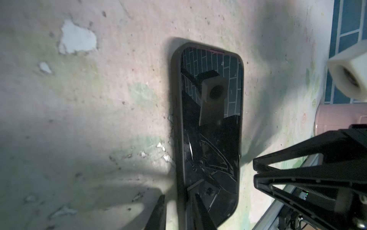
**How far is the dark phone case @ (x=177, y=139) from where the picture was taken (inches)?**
about 3.7 inches

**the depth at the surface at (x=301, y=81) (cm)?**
about 25.2 centimetres

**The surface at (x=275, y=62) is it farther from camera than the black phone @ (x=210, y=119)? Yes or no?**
yes

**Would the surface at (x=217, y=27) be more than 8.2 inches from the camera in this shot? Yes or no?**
no

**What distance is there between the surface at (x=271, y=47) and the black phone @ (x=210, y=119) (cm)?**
about 15.0 centimetres

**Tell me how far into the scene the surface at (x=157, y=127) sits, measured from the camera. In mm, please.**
about 89 millimetres

